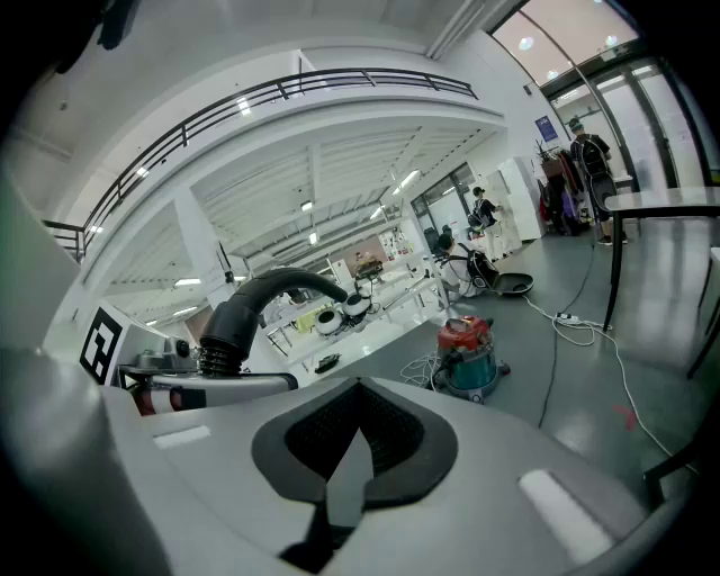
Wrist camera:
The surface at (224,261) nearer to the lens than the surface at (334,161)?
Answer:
yes
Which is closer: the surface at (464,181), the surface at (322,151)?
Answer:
surface at (322,151)
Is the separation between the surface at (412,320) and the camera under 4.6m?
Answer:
yes
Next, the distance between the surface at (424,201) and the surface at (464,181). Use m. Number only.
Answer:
1.76
